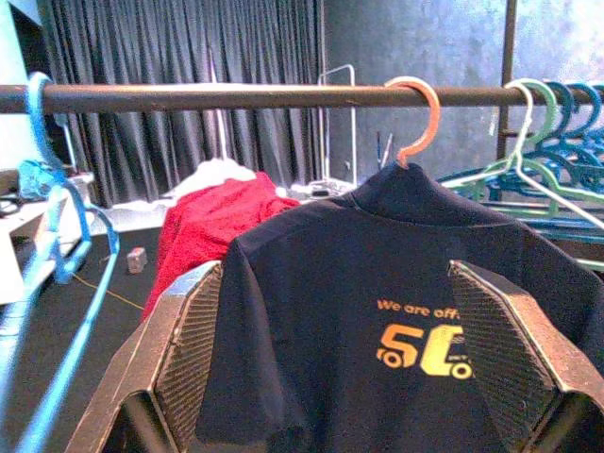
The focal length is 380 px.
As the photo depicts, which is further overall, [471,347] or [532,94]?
[532,94]

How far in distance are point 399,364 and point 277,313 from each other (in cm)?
14.1

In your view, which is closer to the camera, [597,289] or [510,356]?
[510,356]

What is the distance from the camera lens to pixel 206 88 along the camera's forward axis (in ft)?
1.052

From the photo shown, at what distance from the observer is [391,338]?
1.307 ft

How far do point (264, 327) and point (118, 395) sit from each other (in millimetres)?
334

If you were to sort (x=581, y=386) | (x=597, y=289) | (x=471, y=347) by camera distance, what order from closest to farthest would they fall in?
(x=581, y=386) < (x=471, y=347) < (x=597, y=289)

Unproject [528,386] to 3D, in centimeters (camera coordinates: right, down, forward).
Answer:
(4.5, 3.3, 7.4)

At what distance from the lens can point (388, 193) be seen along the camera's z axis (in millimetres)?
365

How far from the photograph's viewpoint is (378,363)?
0.406 meters

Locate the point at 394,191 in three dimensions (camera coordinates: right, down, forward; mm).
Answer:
(87, -28, 363)

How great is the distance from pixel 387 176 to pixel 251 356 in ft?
0.748

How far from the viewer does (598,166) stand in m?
0.380

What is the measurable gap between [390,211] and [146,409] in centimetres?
32.5

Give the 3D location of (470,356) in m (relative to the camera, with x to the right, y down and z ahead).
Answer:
(0.046, 0.037, 0.103)

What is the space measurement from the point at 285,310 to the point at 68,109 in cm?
26.9

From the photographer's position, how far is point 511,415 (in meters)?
0.080

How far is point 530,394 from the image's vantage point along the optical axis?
0.073 m

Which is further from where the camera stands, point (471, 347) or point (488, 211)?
point (488, 211)

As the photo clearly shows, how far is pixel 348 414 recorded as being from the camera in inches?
16.25

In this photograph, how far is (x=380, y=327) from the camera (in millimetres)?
397

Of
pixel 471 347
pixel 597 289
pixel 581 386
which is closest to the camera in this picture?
pixel 581 386

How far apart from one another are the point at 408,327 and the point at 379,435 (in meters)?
0.132
